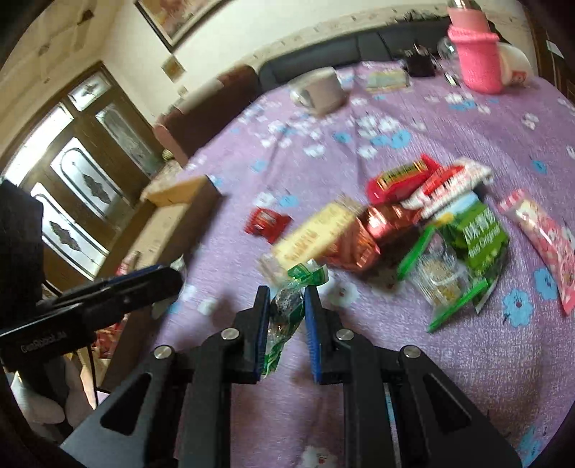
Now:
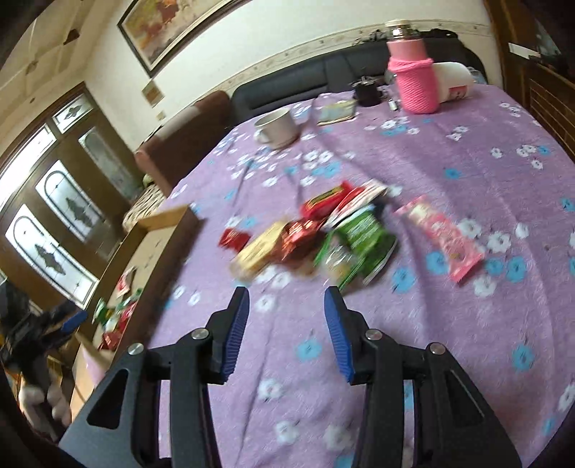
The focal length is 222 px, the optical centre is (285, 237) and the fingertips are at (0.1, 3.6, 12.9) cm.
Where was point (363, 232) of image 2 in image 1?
[483, 234]
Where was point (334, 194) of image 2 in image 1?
[417, 170]
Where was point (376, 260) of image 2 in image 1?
[491, 277]
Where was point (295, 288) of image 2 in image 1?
[368, 307]
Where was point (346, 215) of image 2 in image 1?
[443, 203]
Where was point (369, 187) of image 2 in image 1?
[468, 165]
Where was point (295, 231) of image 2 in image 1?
[380, 222]
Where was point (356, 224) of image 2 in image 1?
[471, 220]
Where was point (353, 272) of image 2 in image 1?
[467, 295]
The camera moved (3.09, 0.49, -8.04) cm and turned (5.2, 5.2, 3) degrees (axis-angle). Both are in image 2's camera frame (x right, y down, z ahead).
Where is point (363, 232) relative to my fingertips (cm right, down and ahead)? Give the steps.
Same point in image 1: (483, 234)
Lens distortion: too large to triangulate
Estimated depth ≈ 16.8 cm
Right of the camera ≈ 6.2 cm
Down from the camera ≈ -0.4 cm
Offset = (right, down, depth) − fingertips = (6.2, -0.4, 16.8) − (0.1, 3.6, 12.9) = (6.1, -4.0, 3.9) cm
Would the fingertips close on that exact spot? no
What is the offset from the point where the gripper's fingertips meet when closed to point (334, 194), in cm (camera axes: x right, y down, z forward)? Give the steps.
Same point in image 1: (417, 170)
Lens distortion: too large to triangulate
Estimated depth ≈ 23.5 cm
Right of the camera ≈ 5.3 cm
Down from the camera ≈ -4.8 cm
Offset = (right, down, depth) − fingertips = (5.3, -4.8, 23.5) − (0.1, 3.6, 12.9) = (5.2, -8.4, 10.6) cm
Would the fingertips close on that exact spot? no
